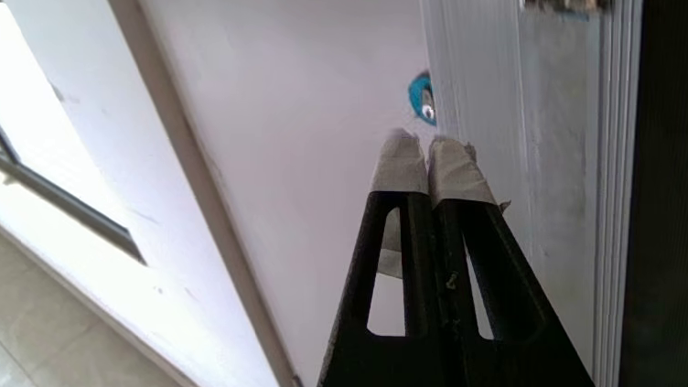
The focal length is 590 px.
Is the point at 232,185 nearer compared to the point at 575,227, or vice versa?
the point at 575,227

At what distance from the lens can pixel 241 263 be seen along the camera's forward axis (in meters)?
1.058

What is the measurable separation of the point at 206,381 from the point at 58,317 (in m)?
0.924

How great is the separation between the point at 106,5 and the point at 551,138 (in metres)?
0.768

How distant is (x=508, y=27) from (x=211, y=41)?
62.2 centimetres

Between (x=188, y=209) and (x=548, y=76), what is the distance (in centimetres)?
91.8

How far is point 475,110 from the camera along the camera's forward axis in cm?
18.9

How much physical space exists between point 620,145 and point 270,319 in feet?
3.402

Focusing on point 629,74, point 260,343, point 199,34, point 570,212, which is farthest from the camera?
point 260,343

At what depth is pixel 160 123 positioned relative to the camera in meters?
0.898

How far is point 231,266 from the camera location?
105.1cm

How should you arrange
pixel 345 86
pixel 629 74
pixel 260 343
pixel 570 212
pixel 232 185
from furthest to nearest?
1. pixel 260 343
2. pixel 232 185
3. pixel 345 86
4. pixel 570 212
5. pixel 629 74

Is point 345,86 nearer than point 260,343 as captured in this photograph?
Yes

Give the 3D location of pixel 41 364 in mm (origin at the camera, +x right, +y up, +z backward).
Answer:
(-1049, -593, -2135)

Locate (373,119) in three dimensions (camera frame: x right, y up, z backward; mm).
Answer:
(30, 74, -593)

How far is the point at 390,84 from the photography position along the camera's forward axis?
549 mm

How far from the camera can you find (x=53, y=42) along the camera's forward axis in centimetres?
101.4

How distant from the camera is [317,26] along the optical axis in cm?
57.4

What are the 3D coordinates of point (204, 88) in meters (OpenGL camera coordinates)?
(-0.187, 0.142, -0.808)

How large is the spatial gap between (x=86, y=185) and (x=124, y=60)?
36.08 inches

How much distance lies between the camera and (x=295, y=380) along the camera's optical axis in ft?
4.039

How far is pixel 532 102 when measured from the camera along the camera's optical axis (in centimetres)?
16.8

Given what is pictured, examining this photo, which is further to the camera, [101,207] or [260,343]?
[101,207]
